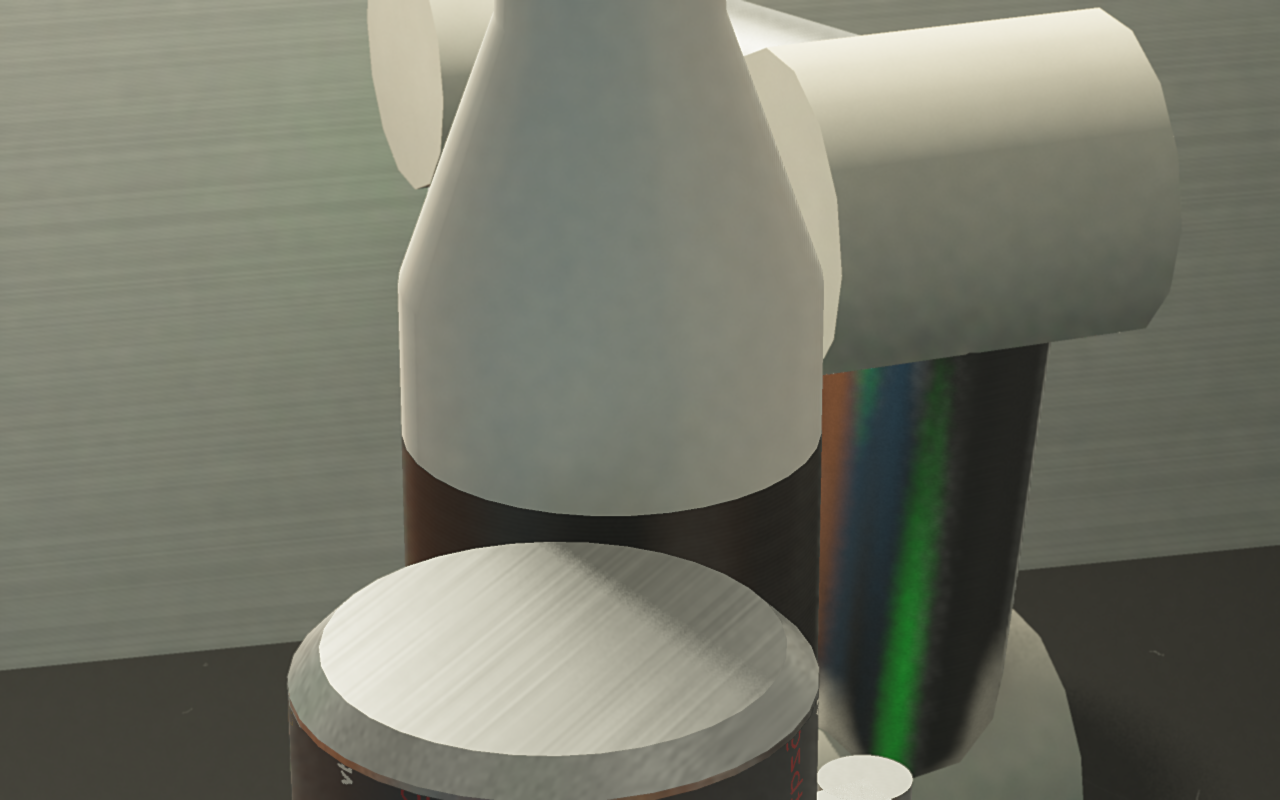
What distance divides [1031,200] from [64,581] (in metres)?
0.737

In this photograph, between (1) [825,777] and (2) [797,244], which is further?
(1) [825,777]

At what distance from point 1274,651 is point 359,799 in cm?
138.1

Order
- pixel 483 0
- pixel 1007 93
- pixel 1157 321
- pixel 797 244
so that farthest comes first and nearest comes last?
1. pixel 1157 321
2. pixel 483 0
3. pixel 1007 93
4. pixel 797 244

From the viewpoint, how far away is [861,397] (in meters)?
1.222

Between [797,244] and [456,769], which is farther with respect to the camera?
[797,244]

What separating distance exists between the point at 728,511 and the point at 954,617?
0.718m

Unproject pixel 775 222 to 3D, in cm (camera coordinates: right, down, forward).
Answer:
(1.9, -2.4, 55.2)

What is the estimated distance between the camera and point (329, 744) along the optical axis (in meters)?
0.483

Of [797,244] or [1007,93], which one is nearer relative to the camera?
[797,244]

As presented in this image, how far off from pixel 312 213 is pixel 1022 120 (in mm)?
629

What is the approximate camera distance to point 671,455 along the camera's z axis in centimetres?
54.7

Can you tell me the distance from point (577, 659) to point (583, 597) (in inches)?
0.67

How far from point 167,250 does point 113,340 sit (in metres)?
0.047

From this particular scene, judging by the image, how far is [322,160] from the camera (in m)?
1.743

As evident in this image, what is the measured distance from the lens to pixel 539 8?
1.765 ft

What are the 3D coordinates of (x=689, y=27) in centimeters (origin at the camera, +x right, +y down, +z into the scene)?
(0.7, -5.0, 54.0)

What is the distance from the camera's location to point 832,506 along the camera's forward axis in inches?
49.19

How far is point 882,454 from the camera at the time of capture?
122.9 cm

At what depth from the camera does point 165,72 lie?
67.42 inches

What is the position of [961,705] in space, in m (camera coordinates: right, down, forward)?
(0.103, 0.098, 1.289)

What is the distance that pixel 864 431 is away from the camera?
1.228m

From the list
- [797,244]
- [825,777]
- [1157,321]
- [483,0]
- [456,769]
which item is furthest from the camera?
[1157,321]
